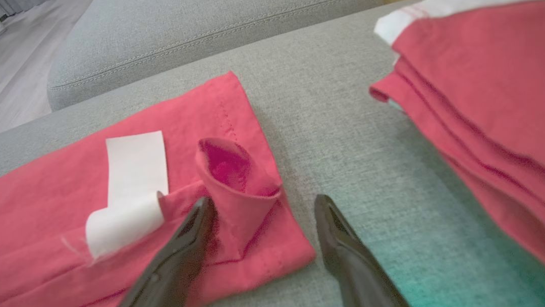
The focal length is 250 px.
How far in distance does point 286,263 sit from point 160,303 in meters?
0.040

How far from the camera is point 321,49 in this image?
0.195 metres

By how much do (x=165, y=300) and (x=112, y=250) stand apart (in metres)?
0.036

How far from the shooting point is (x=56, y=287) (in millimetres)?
77

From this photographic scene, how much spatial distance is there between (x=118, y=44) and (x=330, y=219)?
0.409 meters

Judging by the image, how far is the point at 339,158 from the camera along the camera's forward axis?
0.115 m

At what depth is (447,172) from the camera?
0.102m

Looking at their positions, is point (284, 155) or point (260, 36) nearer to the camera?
point (284, 155)

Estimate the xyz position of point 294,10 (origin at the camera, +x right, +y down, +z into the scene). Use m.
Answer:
(0.029, -0.191, 0.359)

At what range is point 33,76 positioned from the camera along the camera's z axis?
1316mm

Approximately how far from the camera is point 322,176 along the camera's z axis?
0.109m

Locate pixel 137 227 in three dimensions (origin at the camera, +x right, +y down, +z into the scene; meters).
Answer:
(-0.049, 0.027, 0.085)

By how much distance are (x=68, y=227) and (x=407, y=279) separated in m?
0.132

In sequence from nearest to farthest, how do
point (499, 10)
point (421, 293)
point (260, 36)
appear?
point (421, 293) → point (499, 10) → point (260, 36)

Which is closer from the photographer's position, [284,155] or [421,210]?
[421,210]

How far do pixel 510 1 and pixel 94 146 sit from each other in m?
0.190

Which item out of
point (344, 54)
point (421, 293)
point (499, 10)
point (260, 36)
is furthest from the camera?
point (260, 36)

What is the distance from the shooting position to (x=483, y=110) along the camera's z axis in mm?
78

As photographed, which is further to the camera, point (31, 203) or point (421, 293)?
point (31, 203)

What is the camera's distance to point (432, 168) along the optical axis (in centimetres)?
10.4

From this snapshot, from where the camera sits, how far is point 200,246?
0.266ft

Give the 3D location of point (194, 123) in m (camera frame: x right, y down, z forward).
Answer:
(-0.037, -0.014, 0.120)

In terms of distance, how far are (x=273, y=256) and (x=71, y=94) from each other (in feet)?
1.377
